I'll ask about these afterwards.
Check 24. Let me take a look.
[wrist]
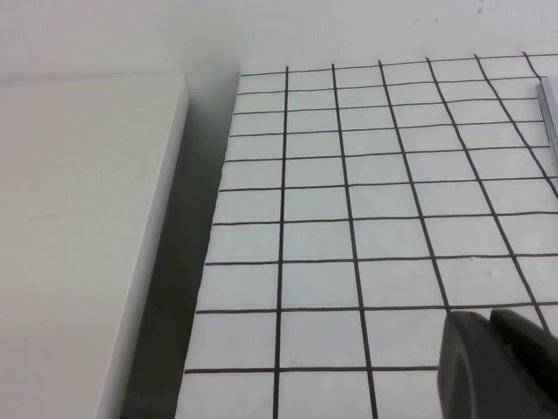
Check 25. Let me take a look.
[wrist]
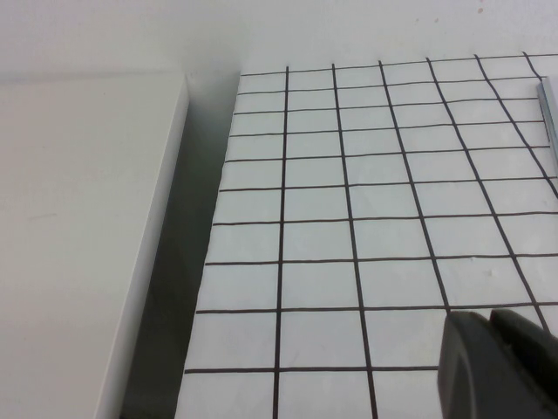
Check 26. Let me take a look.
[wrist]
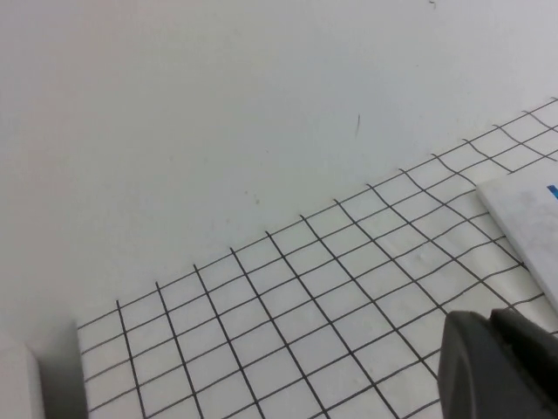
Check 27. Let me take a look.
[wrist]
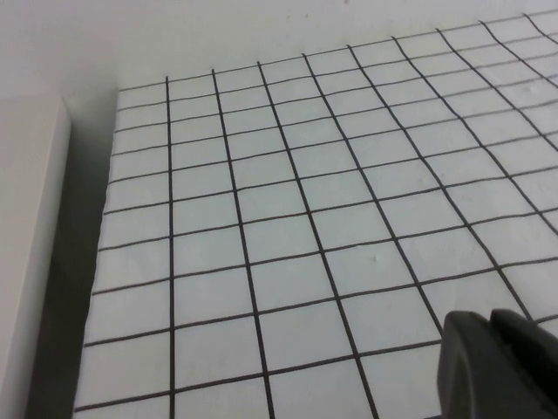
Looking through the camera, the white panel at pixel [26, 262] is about 37.5 cm away.
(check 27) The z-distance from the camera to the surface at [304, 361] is 28.2 cm.
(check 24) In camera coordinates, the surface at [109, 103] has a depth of 54.9 cm.
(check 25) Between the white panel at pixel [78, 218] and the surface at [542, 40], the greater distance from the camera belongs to the surface at [542, 40].
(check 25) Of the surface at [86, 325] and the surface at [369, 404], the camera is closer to the surface at [369, 404].
